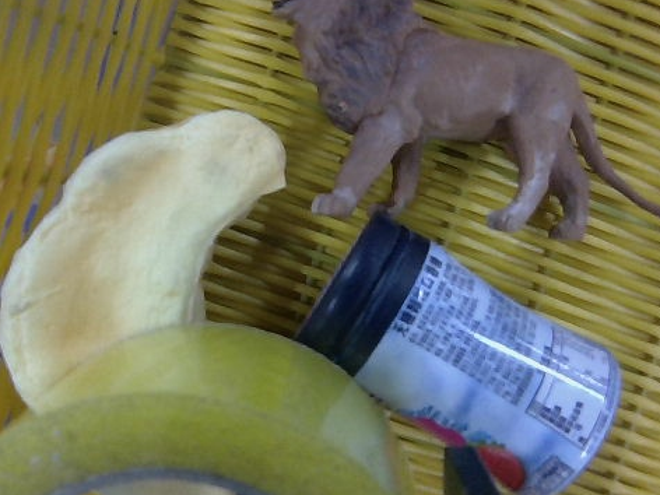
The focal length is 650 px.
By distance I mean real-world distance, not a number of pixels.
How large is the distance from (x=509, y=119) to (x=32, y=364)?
0.14 meters

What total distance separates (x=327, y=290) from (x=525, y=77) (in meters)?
0.08

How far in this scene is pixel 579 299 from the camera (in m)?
0.21

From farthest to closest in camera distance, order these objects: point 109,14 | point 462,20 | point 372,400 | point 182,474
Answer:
point 462,20 → point 109,14 → point 372,400 → point 182,474

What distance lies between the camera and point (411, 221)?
20.6cm

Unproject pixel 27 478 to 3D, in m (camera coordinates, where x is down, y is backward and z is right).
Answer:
(0.042, -0.116, -0.055)

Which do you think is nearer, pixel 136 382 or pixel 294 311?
pixel 136 382

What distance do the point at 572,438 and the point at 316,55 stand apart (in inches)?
4.71

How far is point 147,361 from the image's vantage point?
5.33 inches

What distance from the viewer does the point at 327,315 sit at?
0.17 m

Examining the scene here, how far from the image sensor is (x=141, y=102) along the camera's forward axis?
202 mm

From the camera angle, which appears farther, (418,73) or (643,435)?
(643,435)

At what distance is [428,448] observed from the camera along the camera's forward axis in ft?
0.68

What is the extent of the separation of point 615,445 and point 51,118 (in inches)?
7.73

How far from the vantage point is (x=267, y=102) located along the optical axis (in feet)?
0.67

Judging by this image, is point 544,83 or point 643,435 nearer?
point 544,83

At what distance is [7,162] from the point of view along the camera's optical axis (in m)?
0.17

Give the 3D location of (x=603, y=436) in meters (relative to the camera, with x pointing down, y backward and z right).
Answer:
(0.047, -0.162, 0.068)

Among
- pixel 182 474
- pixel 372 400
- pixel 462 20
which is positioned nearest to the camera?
pixel 182 474

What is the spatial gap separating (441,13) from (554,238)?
78 millimetres

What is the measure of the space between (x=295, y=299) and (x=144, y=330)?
0.192ft

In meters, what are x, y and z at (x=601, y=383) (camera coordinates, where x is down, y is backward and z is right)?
(0.035, -0.167, 0.069)

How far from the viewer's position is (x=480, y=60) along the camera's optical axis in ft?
0.59
